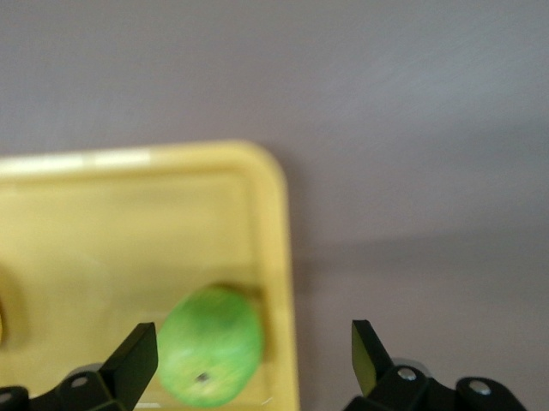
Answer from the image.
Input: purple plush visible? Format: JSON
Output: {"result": false}
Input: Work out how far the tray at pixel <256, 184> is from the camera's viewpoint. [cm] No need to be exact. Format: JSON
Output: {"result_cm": 24}
